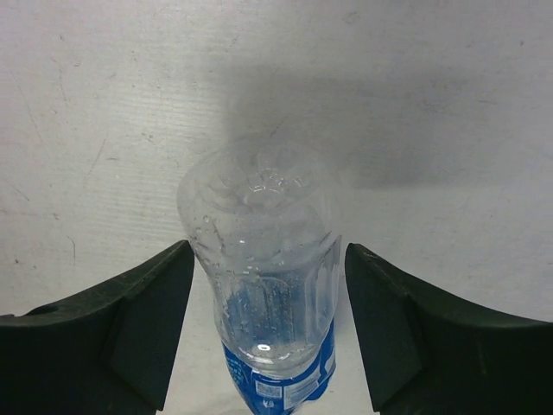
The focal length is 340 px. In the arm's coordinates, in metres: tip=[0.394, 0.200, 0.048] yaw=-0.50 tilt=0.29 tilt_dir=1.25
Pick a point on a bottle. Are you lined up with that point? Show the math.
Bottle: at (257, 212)
Spot straight below the gripper: (272, 207)
Gap right in the image ~ -0.008 m
Gap up in the image ~ -0.003 m
Image right, in the arm's axes = (cos(yaw), sin(yaw)) = (cos(-0.50), sin(-0.50)) = (0.878, -0.479)
Image up, in the arm's axes = (-sin(yaw), cos(yaw)) = (0.479, 0.878)
Move = gap right * image right + gap up * image up = -0.008 * (0.878, -0.479) + (-0.003) * (0.479, 0.878) = (-0.008, 0.001) m
Target = tip + move = (0.394, 0.200) + (-0.008, 0.001) = (0.386, 0.201) m
Length of the move = sqrt((-0.008)**2 + 0.001**2) = 0.008 m
Lined up (within 0.02 m)? 0.008 < 0.02, so yes
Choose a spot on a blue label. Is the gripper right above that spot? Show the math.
Blue label: at (268, 395)
Spot straight below the gripper: (272, 207)
Gap right in the image ~ 0.001 m
Gap up in the image ~ -0.078 m
Image right, in the arm's axes = (cos(yaw), sin(yaw)) = (cos(-0.50), sin(-0.50)) = (0.878, -0.479)
Image up, in the arm's axes = (-sin(yaw), cos(yaw)) = (0.479, 0.878)
Move = gap right * image right + gap up * image up = 0.001 * (0.878, -0.479) + (-0.078) * (0.479, 0.878) = (-0.036, -0.069) m
Target = tip + move = (0.394, 0.200) + (-0.036, -0.069) = (0.358, 0.131) m
Length of the move = sqrt((-0.036)**2 + (-0.069)**2) = 0.078 m
Lined up (within 0.02 m)? 0.078 >= 0.02, so no
